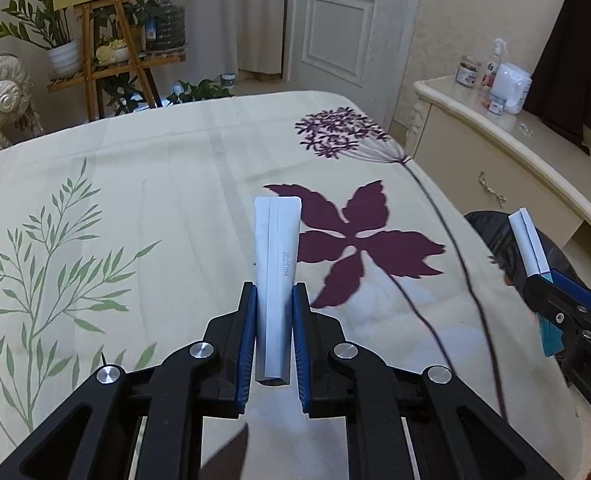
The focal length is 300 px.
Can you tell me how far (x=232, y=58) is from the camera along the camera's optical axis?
1.71 m

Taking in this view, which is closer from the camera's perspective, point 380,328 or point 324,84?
point 380,328

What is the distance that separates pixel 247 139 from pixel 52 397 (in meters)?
0.28

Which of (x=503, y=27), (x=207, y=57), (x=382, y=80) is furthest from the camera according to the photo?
(x=207, y=57)

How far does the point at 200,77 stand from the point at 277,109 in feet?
5.51

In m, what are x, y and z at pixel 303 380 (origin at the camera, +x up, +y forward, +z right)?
(-0.039, 0.078, 0.003)

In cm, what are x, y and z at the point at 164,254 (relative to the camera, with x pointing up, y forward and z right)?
(-1.1, 19.5, -8.9)

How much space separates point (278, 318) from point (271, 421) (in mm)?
65

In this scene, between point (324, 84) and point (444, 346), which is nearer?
point (444, 346)

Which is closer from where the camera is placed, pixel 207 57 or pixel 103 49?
pixel 103 49

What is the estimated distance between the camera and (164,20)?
0.81 meters

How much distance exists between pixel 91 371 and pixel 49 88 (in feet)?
3.86

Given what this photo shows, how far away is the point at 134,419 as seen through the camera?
0.06 meters

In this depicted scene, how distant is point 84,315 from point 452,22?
1.57 metres

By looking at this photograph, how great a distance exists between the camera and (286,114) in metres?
0.33

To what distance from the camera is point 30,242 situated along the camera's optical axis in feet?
0.60

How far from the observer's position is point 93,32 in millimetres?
813

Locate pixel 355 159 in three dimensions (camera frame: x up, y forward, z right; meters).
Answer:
(0.076, 0.280, 0.058)

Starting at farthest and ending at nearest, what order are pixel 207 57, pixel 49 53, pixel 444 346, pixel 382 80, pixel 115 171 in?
pixel 207 57
pixel 382 80
pixel 49 53
pixel 115 171
pixel 444 346

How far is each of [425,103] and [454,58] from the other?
59.3 centimetres

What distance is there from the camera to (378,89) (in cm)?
148.1

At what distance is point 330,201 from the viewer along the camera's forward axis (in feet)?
0.79

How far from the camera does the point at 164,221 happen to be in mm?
213
